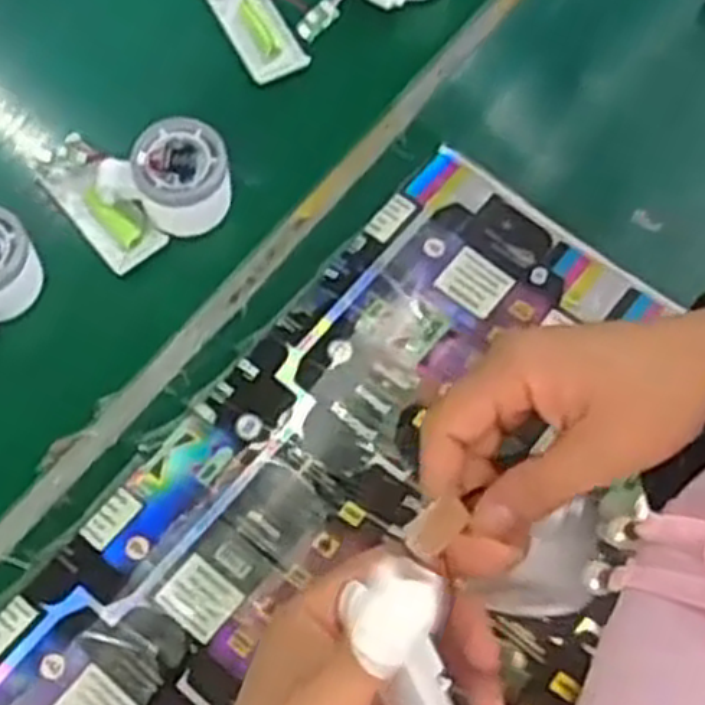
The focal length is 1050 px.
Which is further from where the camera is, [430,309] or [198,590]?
[430,309]

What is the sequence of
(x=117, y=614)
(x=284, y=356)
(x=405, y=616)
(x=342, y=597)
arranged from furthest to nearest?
(x=284, y=356)
(x=117, y=614)
(x=342, y=597)
(x=405, y=616)

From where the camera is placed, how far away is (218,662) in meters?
0.563

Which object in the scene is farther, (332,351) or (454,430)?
(332,351)

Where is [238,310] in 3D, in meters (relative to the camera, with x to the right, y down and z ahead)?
(-0.070, -0.026, 0.643)

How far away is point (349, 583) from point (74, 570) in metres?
0.256

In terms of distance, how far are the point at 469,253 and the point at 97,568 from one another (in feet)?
0.973

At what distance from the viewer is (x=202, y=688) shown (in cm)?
55.7

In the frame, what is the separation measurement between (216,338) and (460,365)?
0.489 feet

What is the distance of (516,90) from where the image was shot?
715 millimetres

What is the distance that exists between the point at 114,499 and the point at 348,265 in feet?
0.663

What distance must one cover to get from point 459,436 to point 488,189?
0.328m

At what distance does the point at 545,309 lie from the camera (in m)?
0.657

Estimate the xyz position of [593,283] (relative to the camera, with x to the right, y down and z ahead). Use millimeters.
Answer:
(149, -43, 659)

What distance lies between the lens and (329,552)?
23.27 inches

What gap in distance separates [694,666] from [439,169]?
1.464 feet

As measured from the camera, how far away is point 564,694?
1.844 ft

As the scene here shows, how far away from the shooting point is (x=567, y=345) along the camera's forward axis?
1.269 feet

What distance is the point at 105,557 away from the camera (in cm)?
57.7

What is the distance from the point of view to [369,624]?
1.044 ft

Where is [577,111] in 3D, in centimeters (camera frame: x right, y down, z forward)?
(15.0, -16.1, 71.1)

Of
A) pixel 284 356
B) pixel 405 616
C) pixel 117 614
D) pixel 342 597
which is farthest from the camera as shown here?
pixel 284 356

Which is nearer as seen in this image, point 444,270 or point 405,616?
point 405,616
